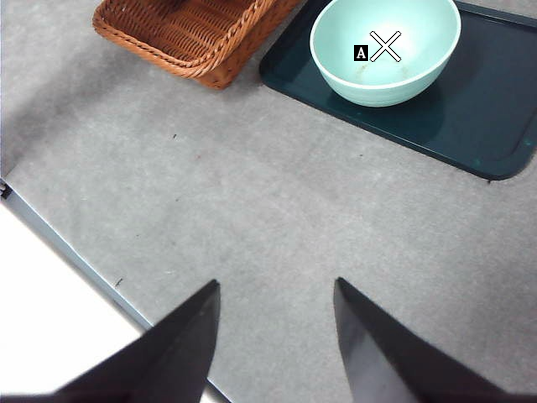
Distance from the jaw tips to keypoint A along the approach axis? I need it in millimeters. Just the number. 297
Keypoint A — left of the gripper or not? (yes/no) no
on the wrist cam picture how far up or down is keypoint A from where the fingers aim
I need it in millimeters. up 78
